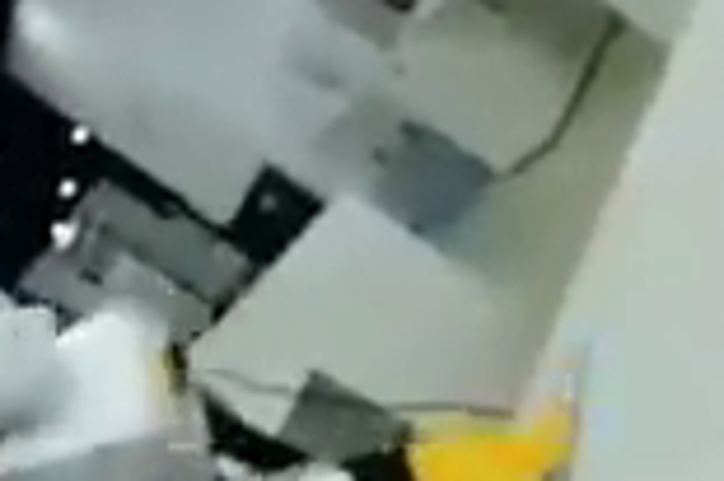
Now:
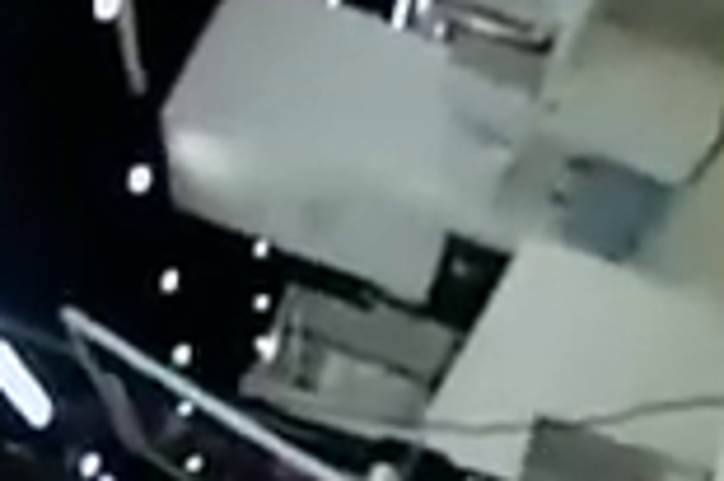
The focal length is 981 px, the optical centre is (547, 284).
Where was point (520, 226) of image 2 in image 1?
[338, 177]
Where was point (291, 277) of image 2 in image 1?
[105, 172]
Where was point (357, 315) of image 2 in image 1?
[158, 222]
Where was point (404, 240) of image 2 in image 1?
[222, 162]
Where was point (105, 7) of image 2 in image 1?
out of view
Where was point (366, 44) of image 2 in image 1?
out of view
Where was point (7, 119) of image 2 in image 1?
out of view
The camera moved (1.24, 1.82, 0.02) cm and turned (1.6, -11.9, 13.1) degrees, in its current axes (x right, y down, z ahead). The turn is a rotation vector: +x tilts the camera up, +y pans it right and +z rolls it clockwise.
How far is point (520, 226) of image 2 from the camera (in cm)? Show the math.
Same point in image 1: (338, 177)
Lens distortion: small
Corrected for the turn = (338, 177) rotated by (-1.6, 11.9, -13.1) degrees = (528, 233)
Shift in x = 528 - 520 = 8 px, too small to triangulate
Depth ≈ 466.6 cm
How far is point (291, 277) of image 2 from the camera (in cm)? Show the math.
Same point in image 1: (105, 172)
Lens distortion: too large to triangulate
Depth ≈ 541.9 cm
